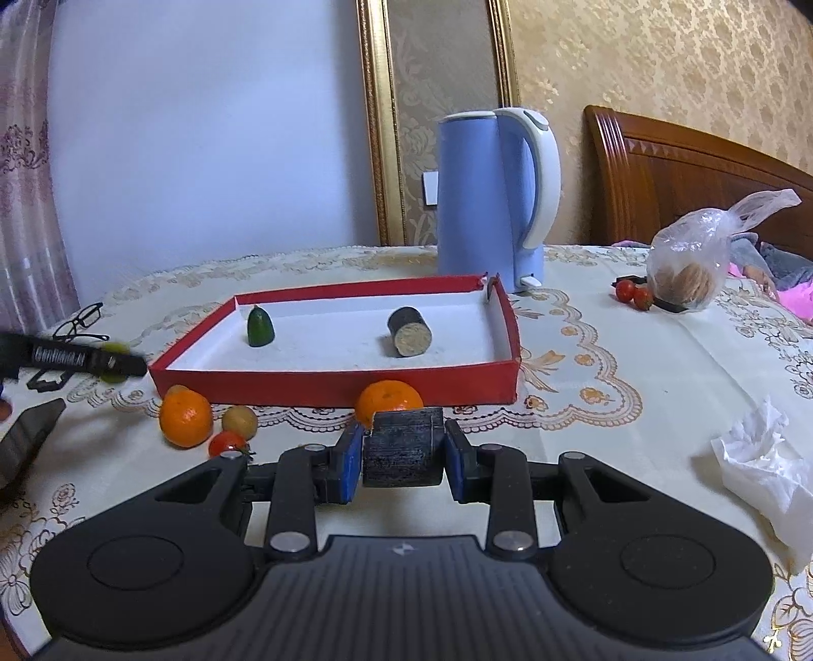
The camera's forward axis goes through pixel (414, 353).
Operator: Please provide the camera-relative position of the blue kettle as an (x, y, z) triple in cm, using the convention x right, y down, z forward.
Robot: (10.2, -16.7, 42.2)
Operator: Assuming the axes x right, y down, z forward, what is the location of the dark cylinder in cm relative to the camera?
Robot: (0.6, -0.6, 32.4)
